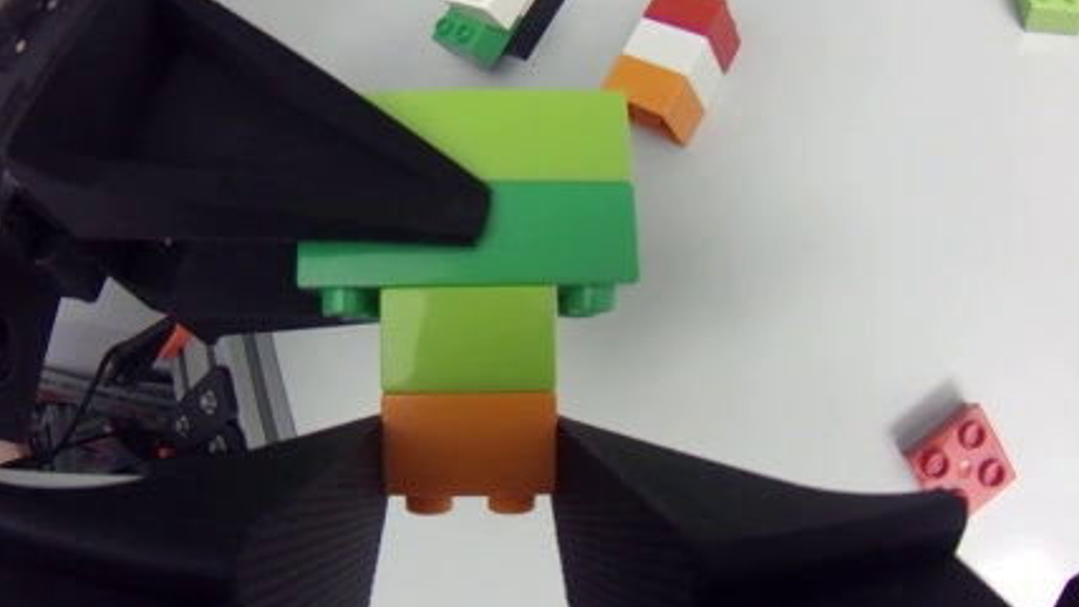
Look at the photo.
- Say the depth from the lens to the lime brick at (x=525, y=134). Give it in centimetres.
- I'd say 10.4 centimetres.
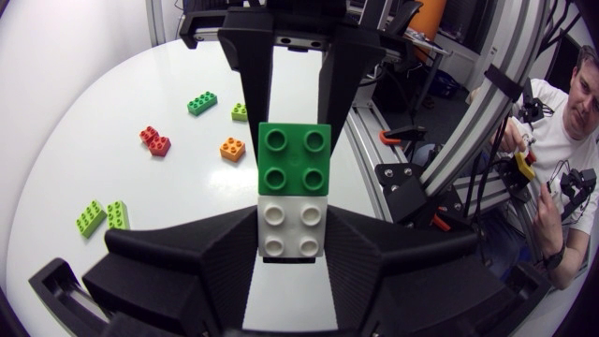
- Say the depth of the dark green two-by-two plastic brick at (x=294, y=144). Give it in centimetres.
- I'd say 9.1 centimetres.
